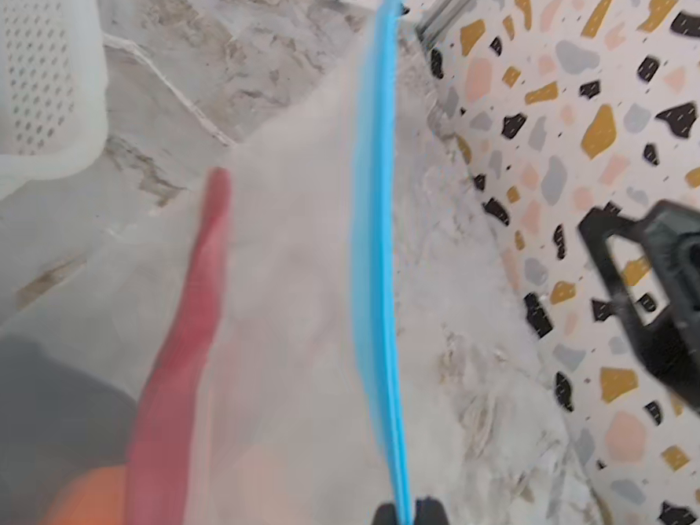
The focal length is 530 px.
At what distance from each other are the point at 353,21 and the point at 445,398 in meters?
0.460

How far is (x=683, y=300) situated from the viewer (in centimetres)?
15.7

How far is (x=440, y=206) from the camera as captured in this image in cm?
64.2

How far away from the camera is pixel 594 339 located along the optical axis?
65.9 centimetres

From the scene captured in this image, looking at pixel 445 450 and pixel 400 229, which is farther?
pixel 400 229

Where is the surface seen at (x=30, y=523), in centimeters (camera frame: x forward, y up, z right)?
(31.0, -12.9, -16.9)

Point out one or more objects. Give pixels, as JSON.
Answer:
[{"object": "zipper", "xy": [375, 228]}]

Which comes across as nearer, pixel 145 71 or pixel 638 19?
pixel 145 71

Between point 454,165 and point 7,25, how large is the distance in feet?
1.586

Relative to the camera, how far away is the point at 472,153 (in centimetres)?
78.1

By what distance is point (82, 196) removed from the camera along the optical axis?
0.412m

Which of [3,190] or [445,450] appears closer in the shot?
[3,190]

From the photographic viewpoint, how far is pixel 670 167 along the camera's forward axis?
0.575m

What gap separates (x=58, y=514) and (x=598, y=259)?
0.316m

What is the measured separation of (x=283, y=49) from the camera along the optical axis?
1.936ft

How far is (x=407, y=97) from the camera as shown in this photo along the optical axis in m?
0.688

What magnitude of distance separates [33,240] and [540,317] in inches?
23.10

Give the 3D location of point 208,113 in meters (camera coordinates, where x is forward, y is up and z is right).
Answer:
(0.503, 0.130, -0.129)
